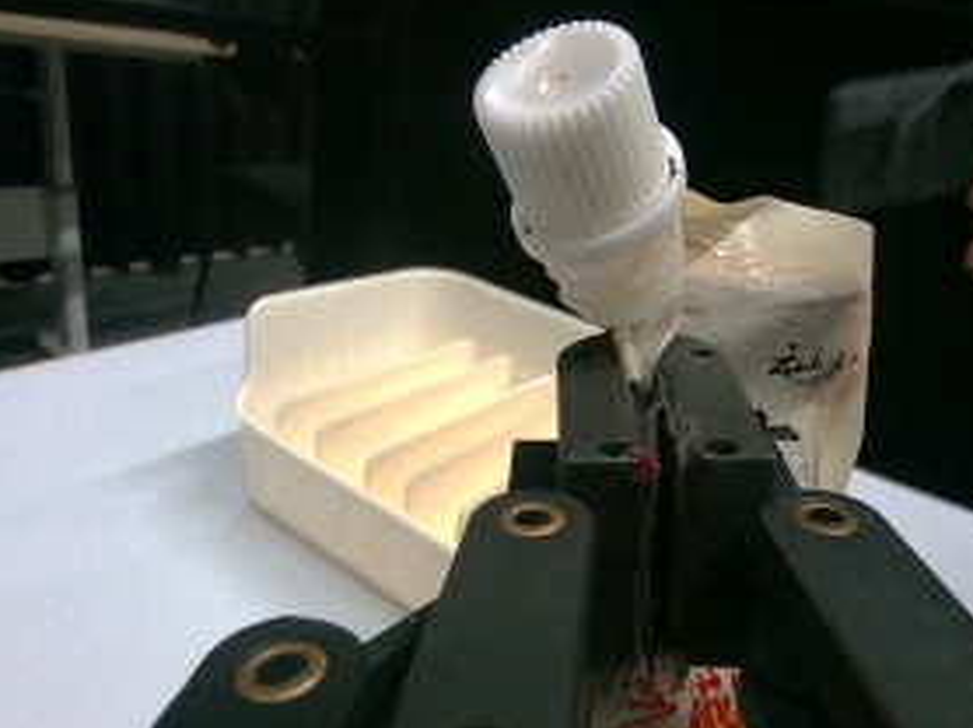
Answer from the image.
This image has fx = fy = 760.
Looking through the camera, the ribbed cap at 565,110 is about 76 mm away.
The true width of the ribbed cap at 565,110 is 17 mm.
